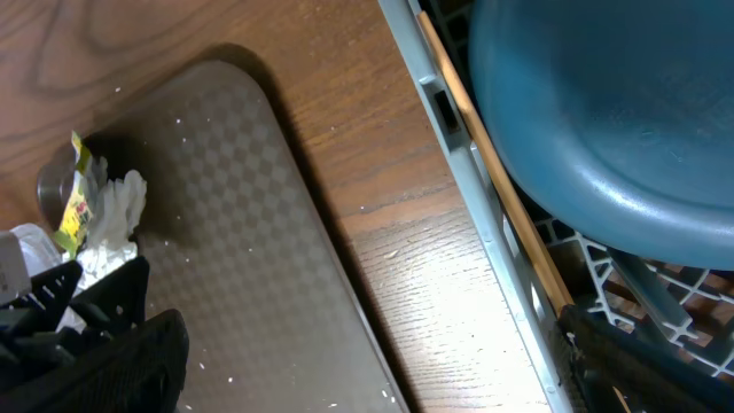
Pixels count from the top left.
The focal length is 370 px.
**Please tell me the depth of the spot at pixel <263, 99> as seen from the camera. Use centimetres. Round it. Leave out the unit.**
28

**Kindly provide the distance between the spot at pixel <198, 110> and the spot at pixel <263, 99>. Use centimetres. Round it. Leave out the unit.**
6

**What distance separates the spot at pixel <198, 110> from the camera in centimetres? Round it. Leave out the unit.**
30

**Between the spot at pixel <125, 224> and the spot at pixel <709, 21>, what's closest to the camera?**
spot at pixel <709, 21>

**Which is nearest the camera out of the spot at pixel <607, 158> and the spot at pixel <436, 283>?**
spot at pixel <607, 158>

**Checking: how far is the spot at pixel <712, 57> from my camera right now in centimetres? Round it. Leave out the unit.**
12

